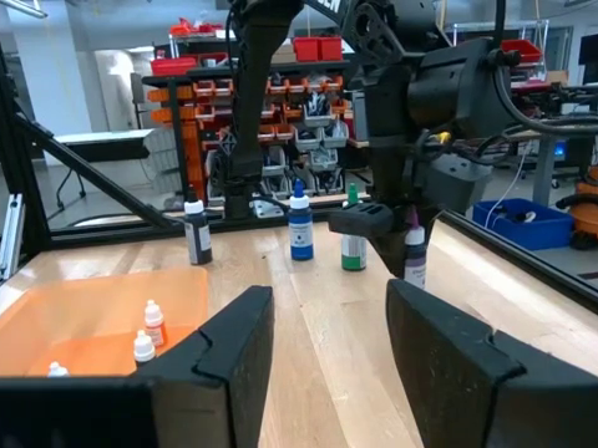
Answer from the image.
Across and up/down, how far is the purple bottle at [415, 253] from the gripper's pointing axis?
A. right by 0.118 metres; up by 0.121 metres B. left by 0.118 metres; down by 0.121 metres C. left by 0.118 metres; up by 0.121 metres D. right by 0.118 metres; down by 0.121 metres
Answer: D.
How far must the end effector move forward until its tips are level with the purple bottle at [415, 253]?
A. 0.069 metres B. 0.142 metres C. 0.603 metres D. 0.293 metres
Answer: D.
